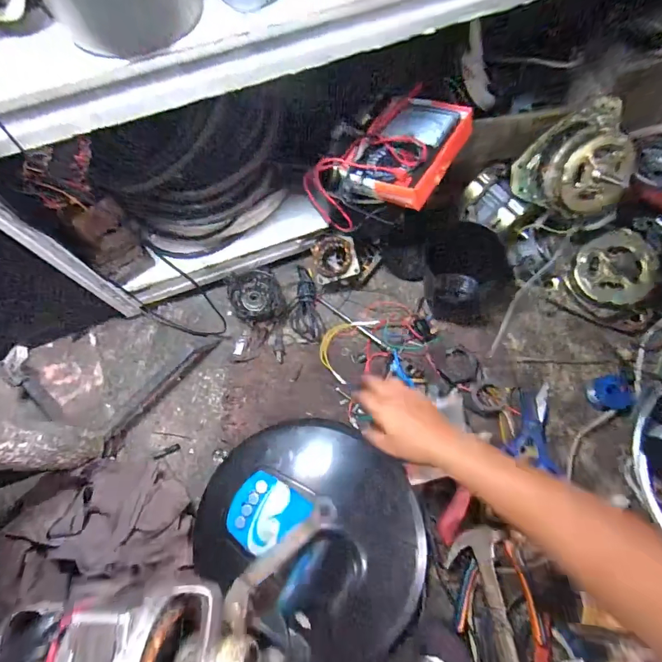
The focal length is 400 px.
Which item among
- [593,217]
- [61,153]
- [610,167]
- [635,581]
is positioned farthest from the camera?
[593,217]

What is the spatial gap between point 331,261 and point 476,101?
33.1 centimetres

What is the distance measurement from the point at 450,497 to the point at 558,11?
0.70 meters

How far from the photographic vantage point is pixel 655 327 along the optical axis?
25.88 inches

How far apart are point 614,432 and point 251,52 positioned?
27.86 inches

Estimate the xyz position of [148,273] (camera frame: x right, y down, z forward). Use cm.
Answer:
(-30.1, -9.4, 65.3)

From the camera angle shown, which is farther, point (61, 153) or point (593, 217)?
point (593, 217)

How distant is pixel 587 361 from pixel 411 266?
13.38 inches

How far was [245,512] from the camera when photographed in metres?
0.56

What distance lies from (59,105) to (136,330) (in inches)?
16.63

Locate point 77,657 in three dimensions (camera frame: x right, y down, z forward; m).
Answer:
(-0.113, 0.145, 0.176)

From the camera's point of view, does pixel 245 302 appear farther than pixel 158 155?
Yes

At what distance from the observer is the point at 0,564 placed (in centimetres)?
53.3

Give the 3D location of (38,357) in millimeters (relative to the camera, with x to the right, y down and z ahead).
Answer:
(-508, 45, 691)

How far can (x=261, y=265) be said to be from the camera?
2.271 ft

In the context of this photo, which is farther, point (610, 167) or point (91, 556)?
point (610, 167)

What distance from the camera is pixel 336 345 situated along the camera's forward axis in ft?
2.25

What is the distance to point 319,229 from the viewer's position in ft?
2.24

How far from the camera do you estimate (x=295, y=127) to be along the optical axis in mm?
561

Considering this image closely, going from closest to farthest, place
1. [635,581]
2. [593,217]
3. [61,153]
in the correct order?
[635,581] → [61,153] → [593,217]

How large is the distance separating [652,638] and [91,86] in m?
0.58

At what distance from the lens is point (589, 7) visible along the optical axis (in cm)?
54.4

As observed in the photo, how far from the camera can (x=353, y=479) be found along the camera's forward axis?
1.842 feet
